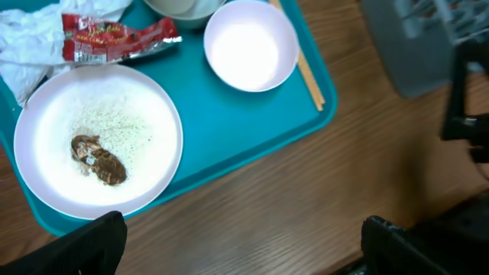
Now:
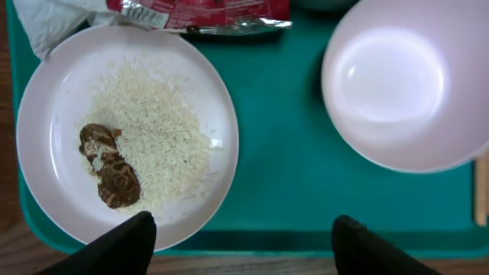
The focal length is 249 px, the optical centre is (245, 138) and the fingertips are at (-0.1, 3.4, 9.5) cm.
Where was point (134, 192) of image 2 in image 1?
[122, 170]
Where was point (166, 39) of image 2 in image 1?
[108, 69]
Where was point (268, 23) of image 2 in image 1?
[168, 41]
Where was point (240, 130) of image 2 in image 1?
[177, 110]
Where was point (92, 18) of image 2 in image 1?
[50, 72]
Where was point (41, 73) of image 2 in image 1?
[23, 118]
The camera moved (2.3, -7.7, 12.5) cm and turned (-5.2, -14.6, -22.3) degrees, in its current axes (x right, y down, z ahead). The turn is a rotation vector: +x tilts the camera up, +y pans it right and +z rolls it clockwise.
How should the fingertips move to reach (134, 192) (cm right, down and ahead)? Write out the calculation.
Match in image 1: (122, 170)
Lens distortion: small
Corrected for the turn = (122, 170) rotated by (5.2, 14.6, 22.3) degrees = (194, 113)
Parallax in y = 113 − 192 = -79 px
Pixels from centre = 113 − 138 = -25 px
Depth = (focal length × move down − pixels from centre × move ahead) ÷ parallax = (249 × (-7.7) − (-25) × 12.5) ÷ (-79) = (-1917.3 − (-312.5)) ÷ (-79) = -1604.8 ÷ (-79) = 20.3 cm
Right of the camera = (x − centre x) × depth ÷ focal length = (134 − 245) × 20.3 ÷ 249 = -9.0 cm
Down from the camera = (y − centre y) × depth ÷ focal length = (192 − 138) × 20.3 ÷ 249 = 4.4 cm
Offset = (right, down, depth) − fingertips = (-9.0, 4.4, 20.3) − (-0.1, 3.4, 9.5) = (-8.9, 1.0, 10.8) cm
Would the fingertips close on that exact spot? no
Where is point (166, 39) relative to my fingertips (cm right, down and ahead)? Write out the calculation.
Match in image 1: (108, 69)
Lens distortion: small
Corrected for the turn = (108, 69) rotated by (5.2, 14.6, 22.3) degrees = (215, 18)
Parallax in x = 215 − 166 = 49 px
Pixels from centre = 215 − 245 = -30 px
Depth = (focal length × move right − pixels from centre × move ahead) ÷ parallax = (249 × 2.3 − (-30) × 12.5) ÷ 49 = (572.7 − (-375)) ÷ 49 = 947.7 ÷ 49 = 19.3 cm
Right of the camera = (x − centre x) × depth ÷ focal length = (166 − 245) × 19.3 ÷ 249 = -6.1 cm
Down from the camera = (y − centre y) × depth ÷ focal length = (39 − 138) × 19.3 ÷ 249 = -7.7 cm
Offset = (right, down, depth) − fingertips = (-6.1, -7.7, 19.3) − (-0.1, 3.4, 9.5) = (-6.0, -11.1, 9.8) cm
Would the fingertips close on that exact spot? no
